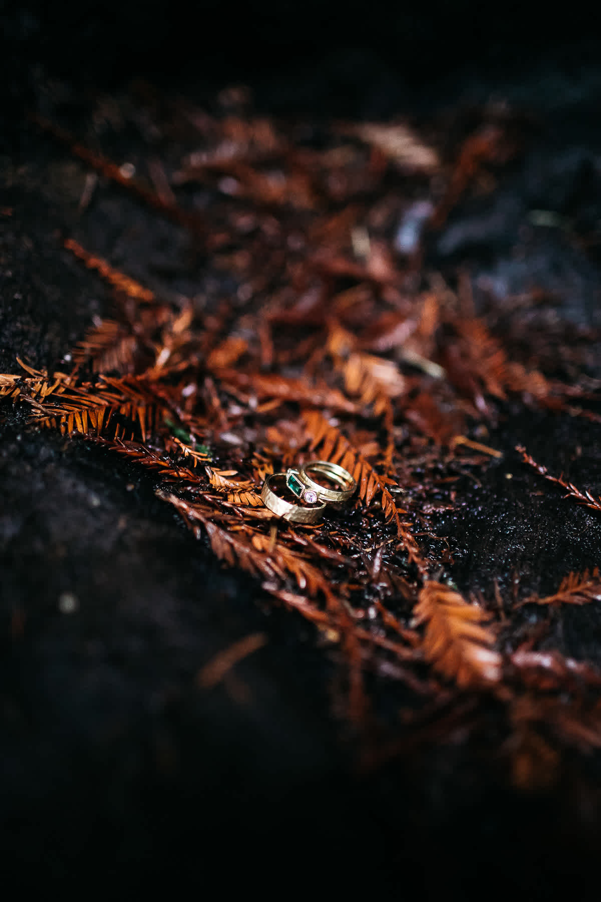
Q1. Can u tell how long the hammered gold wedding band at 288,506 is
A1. 0.020 m.

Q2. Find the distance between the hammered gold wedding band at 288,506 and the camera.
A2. 0.178 m.

